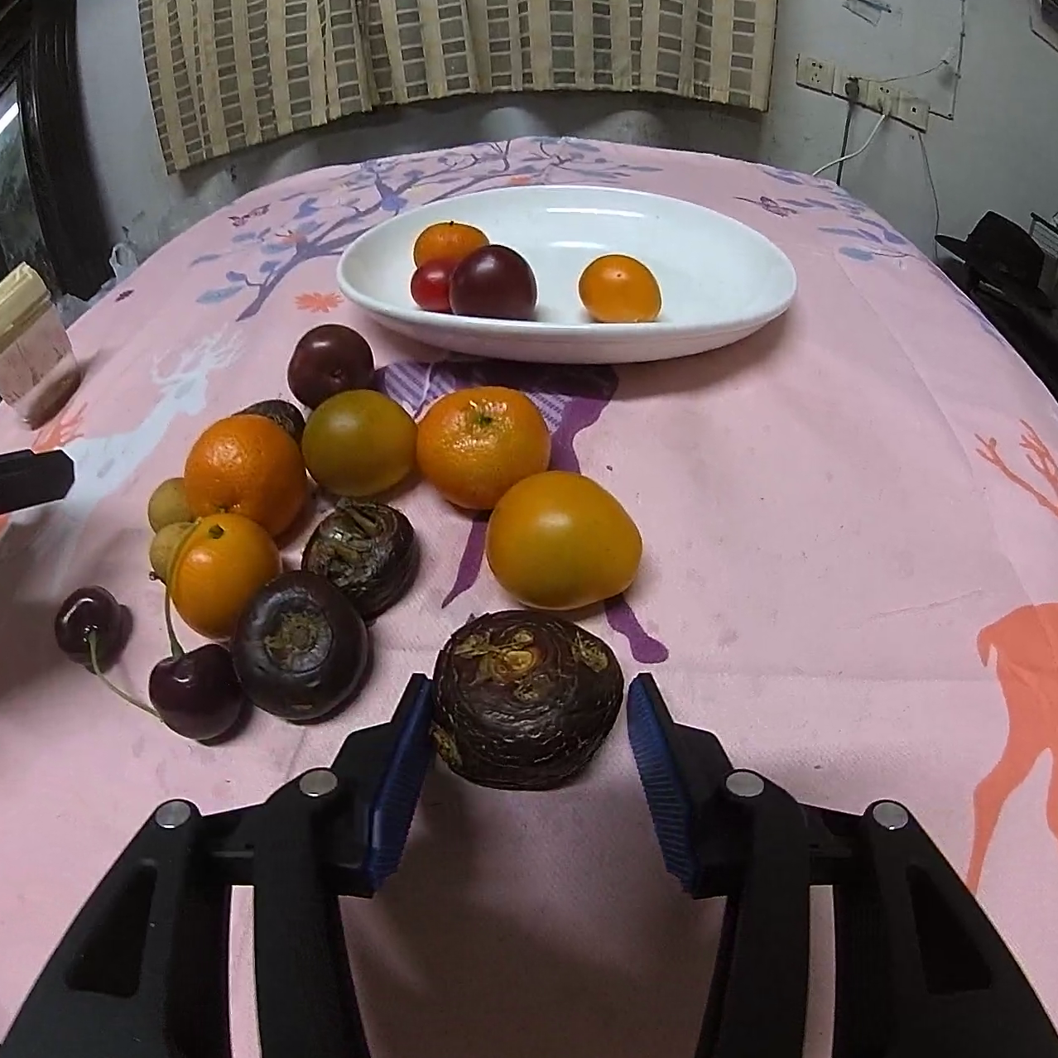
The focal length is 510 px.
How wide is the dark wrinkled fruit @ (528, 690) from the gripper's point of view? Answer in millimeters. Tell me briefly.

Close to 42 mm.

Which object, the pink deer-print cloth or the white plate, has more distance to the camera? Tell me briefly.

The white plate is the more distant one.

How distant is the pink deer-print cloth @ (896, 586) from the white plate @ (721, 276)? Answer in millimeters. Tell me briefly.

217 mm or so.

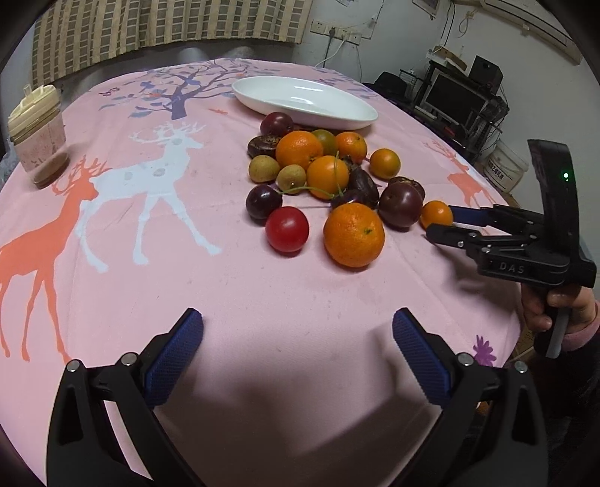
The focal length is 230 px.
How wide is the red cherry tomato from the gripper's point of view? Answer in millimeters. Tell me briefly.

Close to 28 mm.

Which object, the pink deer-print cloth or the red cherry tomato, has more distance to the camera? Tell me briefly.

The red cherry tomato is the more distant one.

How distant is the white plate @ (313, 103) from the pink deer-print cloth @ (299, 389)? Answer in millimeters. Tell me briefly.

445 mm or so.

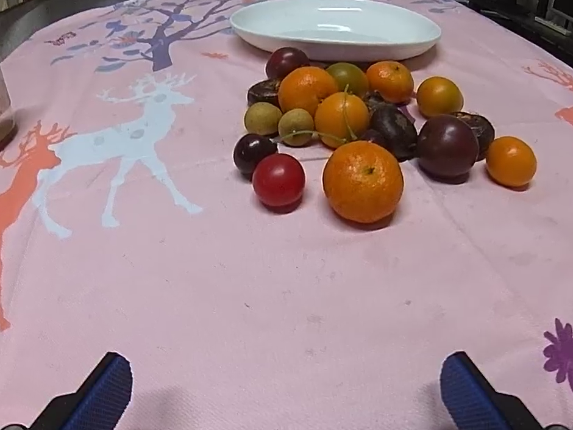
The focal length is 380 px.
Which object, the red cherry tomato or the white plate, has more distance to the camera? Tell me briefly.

The white plate is the more distant one.

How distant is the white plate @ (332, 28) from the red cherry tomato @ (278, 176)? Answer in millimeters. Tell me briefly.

357 mm or so.

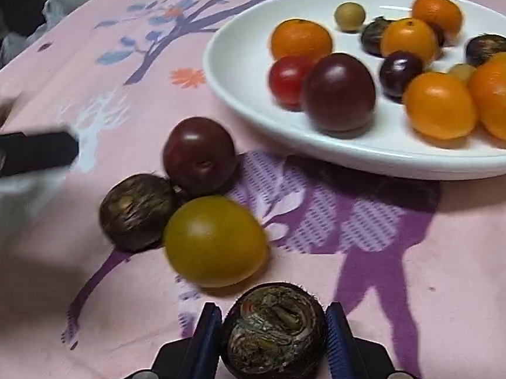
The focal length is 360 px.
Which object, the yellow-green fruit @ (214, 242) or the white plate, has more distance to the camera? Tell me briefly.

The white plate is the more distant one.

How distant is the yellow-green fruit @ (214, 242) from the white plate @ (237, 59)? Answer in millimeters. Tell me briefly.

161 mm or so.

